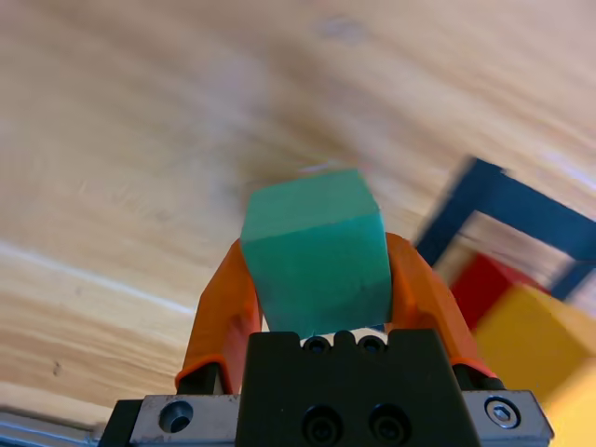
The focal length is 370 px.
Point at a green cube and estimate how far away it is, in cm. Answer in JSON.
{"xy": [313, 241], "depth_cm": 10.7}
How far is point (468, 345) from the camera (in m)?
0.090
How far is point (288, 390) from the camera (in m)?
0.069
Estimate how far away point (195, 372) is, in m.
0.086
